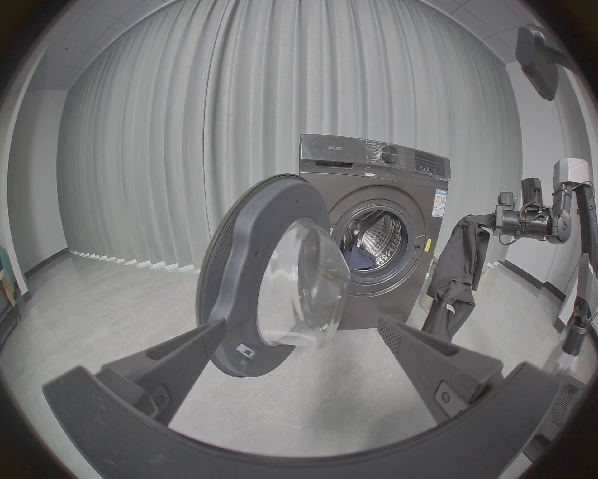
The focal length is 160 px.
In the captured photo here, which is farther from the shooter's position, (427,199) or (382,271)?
(382,271)

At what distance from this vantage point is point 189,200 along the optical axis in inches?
37.56

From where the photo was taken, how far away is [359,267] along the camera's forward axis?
0.70m

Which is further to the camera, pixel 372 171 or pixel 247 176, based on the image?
pixel 247 176

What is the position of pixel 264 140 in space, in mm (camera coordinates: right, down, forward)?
(-199, -591, 867)

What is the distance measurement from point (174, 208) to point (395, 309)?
1481 mm

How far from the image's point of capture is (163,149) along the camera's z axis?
844mm

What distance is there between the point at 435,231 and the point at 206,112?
4.624ft

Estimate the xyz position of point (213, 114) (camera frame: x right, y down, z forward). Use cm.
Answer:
(-54.7, -80.3, 80.6)

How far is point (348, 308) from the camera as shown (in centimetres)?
66.1

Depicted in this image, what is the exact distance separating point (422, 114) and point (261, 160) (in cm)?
118.8

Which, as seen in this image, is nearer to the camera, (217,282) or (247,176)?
(217,282)

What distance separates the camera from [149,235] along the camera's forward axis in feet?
3.30

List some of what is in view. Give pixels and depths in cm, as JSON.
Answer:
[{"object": "open door", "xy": [268, 275], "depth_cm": 22.8}]

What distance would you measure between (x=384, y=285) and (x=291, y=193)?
0.59 metres

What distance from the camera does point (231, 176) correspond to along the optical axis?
924 mm

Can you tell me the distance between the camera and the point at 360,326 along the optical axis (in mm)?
692

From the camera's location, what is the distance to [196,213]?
98.2 centimetres
